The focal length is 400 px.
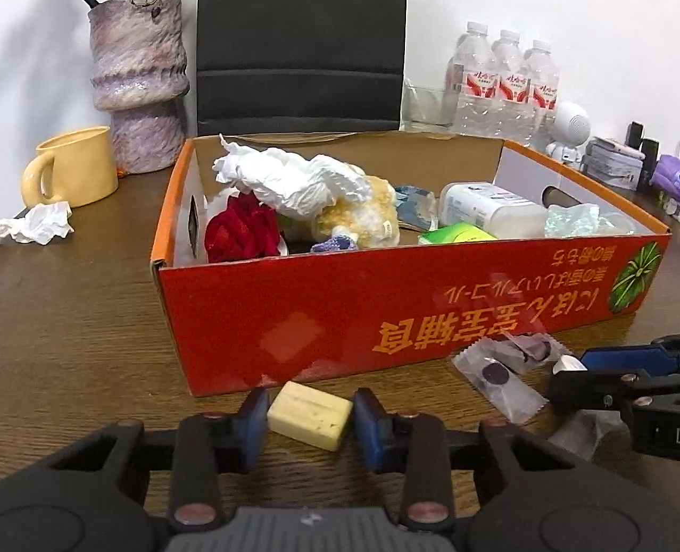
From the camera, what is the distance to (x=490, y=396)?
18.1cm

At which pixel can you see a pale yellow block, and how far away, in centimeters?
(309, 414), 15.4 centimeters

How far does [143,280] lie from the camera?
0.257 meters

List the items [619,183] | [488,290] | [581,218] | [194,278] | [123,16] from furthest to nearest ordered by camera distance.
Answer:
[619,183]
[123,16]
[581,218]
[488,290]
[194,278]

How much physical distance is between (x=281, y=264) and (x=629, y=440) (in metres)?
0.198

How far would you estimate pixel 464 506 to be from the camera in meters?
0.130

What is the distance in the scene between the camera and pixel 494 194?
0.313m

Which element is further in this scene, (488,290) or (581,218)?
(581,218)

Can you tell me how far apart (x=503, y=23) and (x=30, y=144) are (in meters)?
0.834

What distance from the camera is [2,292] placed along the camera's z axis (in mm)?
233

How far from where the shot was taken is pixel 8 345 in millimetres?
186

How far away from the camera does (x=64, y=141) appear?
1.290ft

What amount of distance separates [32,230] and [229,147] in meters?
0.246

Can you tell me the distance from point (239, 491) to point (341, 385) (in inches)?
2.85

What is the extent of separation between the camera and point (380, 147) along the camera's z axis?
37.2cm

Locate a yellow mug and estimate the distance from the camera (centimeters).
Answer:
[73,167], 35.6 centimeters

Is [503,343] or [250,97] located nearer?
[503,343]

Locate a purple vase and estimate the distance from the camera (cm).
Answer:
[139,83], 40.4 cm

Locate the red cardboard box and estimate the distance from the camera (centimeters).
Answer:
(368, 311), 16.9 centimeters

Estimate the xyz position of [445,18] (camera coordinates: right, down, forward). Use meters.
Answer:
(0.176, -0.416, 0.528)

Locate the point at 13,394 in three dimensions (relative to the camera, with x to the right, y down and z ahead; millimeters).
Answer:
(-178, 63, 156)

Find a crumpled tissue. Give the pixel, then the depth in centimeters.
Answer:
(25, 226), 29.9 centimeters
